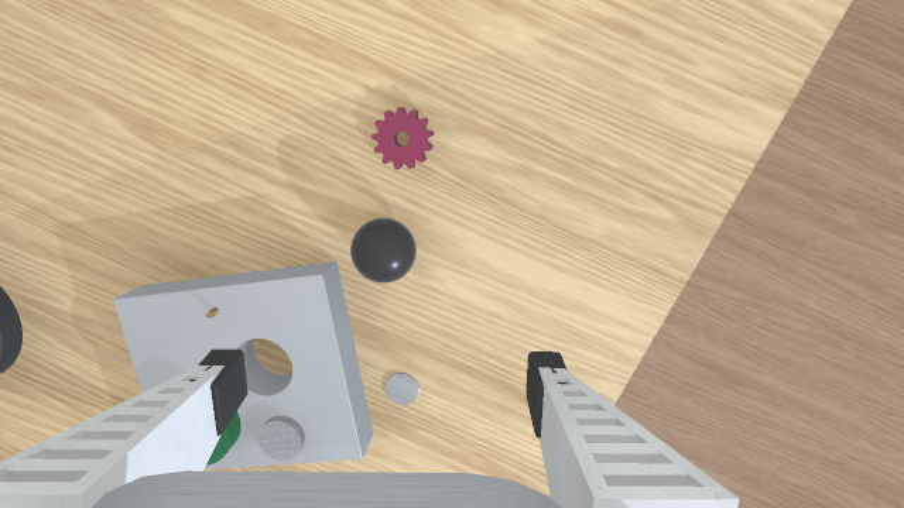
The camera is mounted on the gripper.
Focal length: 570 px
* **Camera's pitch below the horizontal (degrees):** 74°
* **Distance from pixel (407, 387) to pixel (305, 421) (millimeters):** 70 mm
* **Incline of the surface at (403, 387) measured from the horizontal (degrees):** 0°
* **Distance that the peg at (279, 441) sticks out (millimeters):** 7 mm
